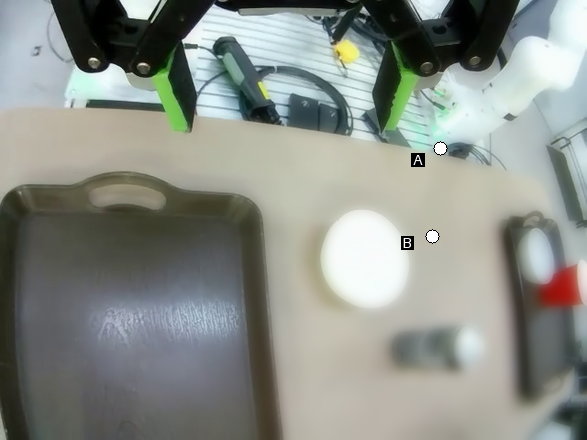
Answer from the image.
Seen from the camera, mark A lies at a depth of 79 cm.
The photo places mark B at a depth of 48 cm.
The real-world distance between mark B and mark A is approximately 40 cm.
